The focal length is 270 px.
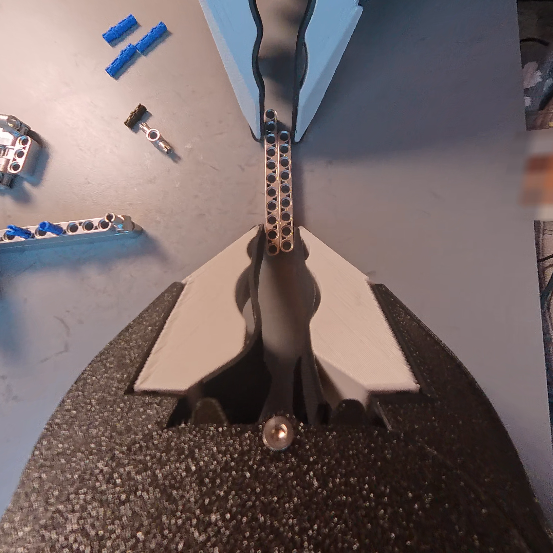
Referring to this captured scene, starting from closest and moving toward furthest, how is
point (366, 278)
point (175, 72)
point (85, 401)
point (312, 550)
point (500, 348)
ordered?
point (312, 550), point (85, 401), point (366, 278), point (500, 348), point (175, 72)

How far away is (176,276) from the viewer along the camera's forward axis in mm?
155

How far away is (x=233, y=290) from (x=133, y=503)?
5.7 centimetres

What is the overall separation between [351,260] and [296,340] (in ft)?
0.175

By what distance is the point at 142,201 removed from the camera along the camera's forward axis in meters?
0.160

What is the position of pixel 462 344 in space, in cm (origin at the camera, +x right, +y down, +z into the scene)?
(9.9, 3.5, 14.5)

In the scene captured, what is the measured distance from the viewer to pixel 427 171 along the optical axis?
155 millimetres

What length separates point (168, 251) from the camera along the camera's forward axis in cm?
15.6

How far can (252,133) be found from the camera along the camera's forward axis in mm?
160

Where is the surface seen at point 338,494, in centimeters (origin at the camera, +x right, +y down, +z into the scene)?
(1.0, 3.5, 4.7)

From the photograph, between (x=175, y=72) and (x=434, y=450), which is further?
(x=175, y=72)

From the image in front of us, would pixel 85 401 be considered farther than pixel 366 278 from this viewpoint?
No

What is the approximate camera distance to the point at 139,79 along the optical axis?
0.168m

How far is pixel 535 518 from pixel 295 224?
13.3 centimetres

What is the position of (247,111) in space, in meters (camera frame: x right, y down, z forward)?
(-0.015, -0.091, 0.145)

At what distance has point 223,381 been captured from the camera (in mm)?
69

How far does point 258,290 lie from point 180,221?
0.061 m

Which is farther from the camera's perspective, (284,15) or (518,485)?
(284,15)

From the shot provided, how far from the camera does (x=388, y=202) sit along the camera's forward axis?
154 mm

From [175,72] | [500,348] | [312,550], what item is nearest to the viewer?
[312,550]

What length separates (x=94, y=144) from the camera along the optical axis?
164 mm

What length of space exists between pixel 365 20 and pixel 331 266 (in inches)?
7.02

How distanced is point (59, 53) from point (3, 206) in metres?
0.105
